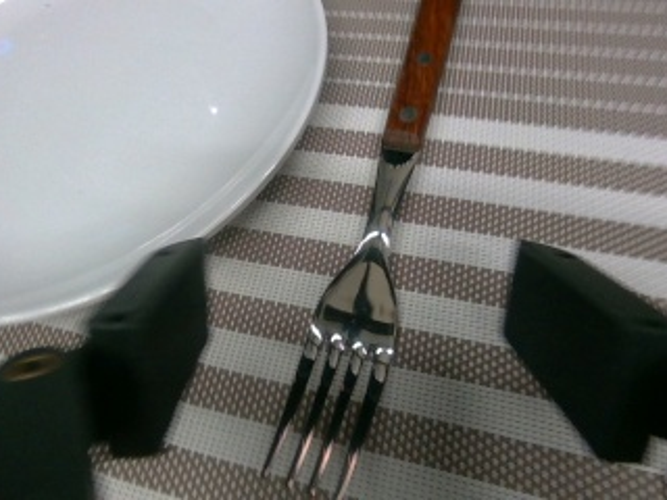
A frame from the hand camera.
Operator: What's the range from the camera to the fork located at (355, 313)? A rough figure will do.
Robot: 13 centimeters from the camera.
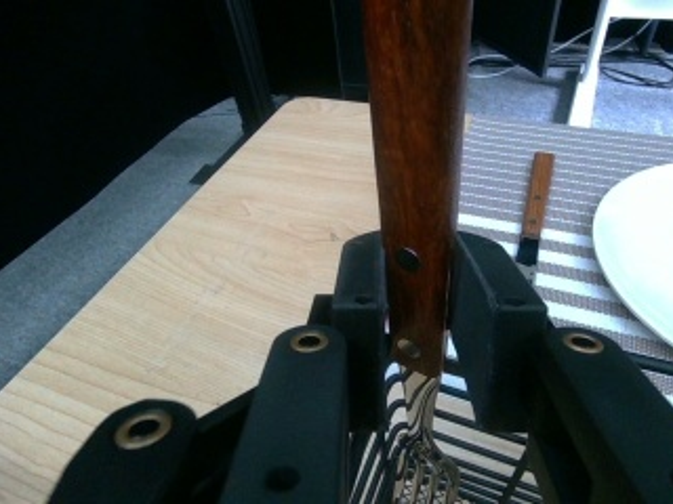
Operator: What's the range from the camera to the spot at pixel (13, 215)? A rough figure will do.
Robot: 106 centimeters from the camera.
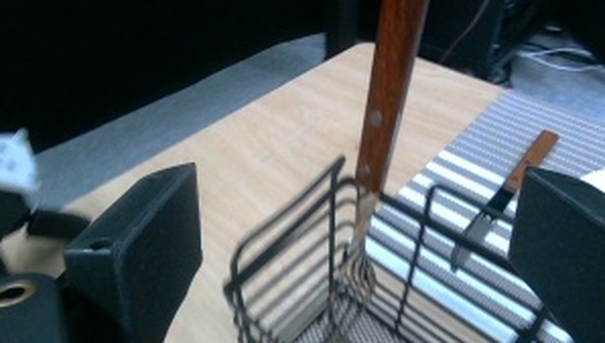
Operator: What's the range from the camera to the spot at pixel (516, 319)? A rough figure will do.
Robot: 29 centimeters from the camera.
